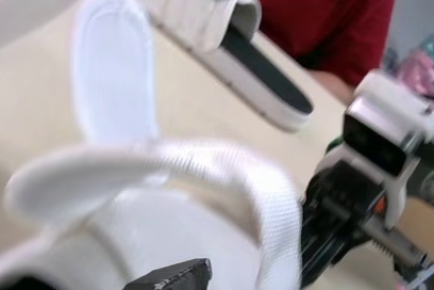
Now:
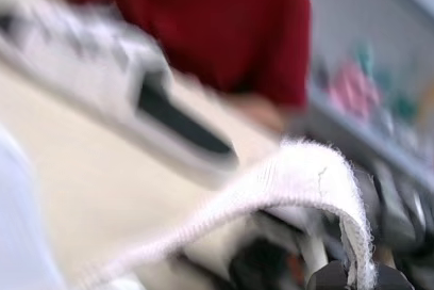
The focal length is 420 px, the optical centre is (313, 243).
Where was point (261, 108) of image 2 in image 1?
[332, 81]
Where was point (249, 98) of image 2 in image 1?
[320, 73]
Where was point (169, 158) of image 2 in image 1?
[247, 94]
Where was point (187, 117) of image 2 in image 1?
[268, 61]
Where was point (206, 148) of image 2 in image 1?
[283, 91]
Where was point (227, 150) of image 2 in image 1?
[302, 98]
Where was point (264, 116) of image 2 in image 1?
[332, 87]
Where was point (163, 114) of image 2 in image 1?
[246, 52]
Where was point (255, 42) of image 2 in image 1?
[335, 10]
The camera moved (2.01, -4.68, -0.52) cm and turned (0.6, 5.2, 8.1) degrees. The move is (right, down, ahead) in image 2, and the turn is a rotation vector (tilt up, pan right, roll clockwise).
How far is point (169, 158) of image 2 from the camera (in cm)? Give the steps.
Match in image 1: (247, 94)
Lens distortion: small
Corrected for the turn = (247, 94) rotated by (-0.6, -5.2, -8.1) degrees = (187, 110)
Disparity in y = 110 - 158 = -48 px
Pixels from centre = 110 - 243 = -133 px
Depth = (focal length × move down - pixels from centre × move ahead) / disparity = (420 × (-4.68) - (-133) × (-0.52)) / (-48) = (-1965.6 - 69.16) / (-48) = -2034.76 / (-48) = 42.4 cm
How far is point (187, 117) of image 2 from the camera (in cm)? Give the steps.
Match in image 1: (268, 61)
Lens distortion: small
Corrected for the turn = (268, 61) rotated by (-0.6, -5.2, -8.1) degrees = (204, 74)
Disparity in y = 74 - 117 = -43 px
Pixels from centre = 74 - 243 = -169 px
Depth = (focal length × move down - pixels from centre × move ahead) / disparity = (420 × (-4.68) - (-169) × (-0.52)) / (-43) = (-1965.6 - 87.88) / (-43) = -2053.48 / (-43) = 47.8 cm
